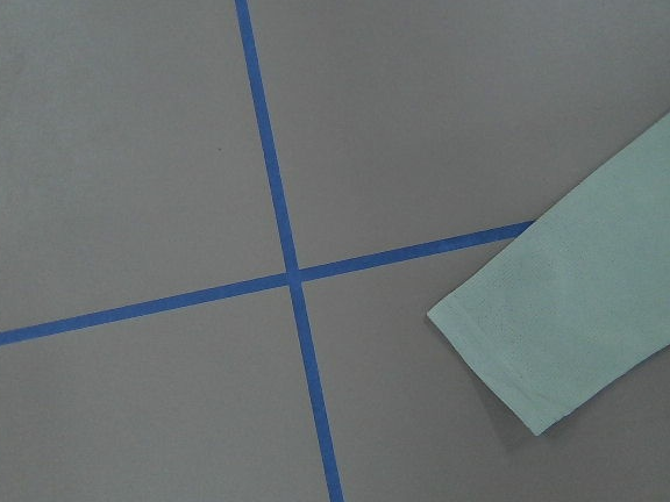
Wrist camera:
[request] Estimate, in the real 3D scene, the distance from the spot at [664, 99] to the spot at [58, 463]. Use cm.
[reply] 54.4
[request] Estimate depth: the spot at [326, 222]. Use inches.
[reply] 16.6
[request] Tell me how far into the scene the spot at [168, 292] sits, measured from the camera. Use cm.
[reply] 42.3
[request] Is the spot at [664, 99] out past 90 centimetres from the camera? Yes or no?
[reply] no
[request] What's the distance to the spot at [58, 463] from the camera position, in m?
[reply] 0.416
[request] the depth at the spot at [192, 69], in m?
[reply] 0.439
